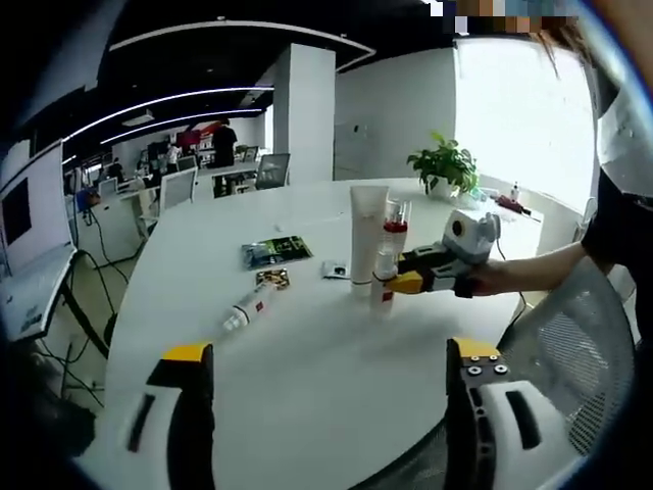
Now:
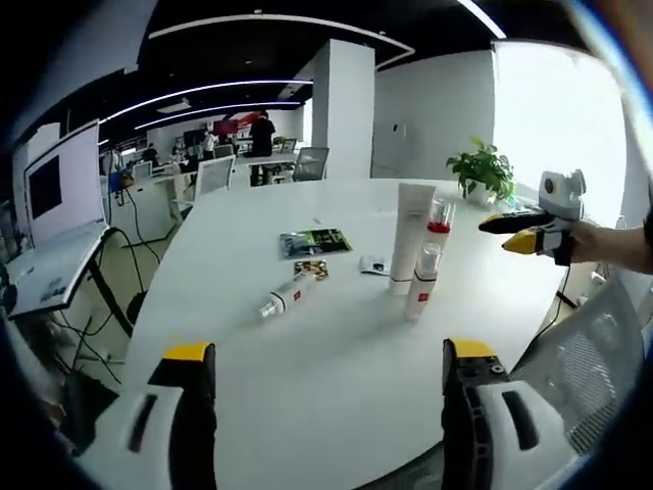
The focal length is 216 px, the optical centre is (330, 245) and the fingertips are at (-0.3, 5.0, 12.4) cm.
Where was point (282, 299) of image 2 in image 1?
[245, 311]
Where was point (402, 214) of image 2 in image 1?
[356, 217]
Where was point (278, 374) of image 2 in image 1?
[248, 386]
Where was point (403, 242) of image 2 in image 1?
[359, 245]
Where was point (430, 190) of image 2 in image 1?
[382, 190]
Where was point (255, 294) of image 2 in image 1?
[219, 308]
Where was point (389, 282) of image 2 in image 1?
[350, 285]
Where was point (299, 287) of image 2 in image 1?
[260, 298]
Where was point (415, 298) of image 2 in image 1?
[379, 299]
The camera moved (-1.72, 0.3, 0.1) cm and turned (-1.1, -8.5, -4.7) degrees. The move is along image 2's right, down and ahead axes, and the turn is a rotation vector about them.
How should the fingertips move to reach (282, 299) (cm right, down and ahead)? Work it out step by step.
Match in image 1: (245, 311)
Lens distortion: small
With the camera's turn undone = (245, 311) rotated by (1.1, 8.5, 4.7) degrees = (276, 298)
Shift in x = 276 - 282 = -6 px, too small to triangulate
Depth by eye ≈ 30.4 cm
Right of the camera ≈ -7.0 cm
Down from the camera ≈ 7.9 cm
Offset = (right, down, depth) - fingertips = (-7.0, 7.9, 30.4) - (-0.3, 5.0, 12.4) = (-6.7, 2.9, 18.0) cm
Between the fingers? no
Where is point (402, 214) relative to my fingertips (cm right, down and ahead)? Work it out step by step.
Match in image 1: (356, 217)
Lens distortion: too large to triangulate
Depth by eye ≈ 28.4 cm
Right of the camera ≈ 9.9 cm
Down from the camera ≈ -4.2 cm
Offset = (right, down, depth) - fingertips = (9.9, -4.2, 28.4) - (-0.3, 5.0, 12.4) = (10.2, -9.2, 16.0) cm
Between the fingers? no
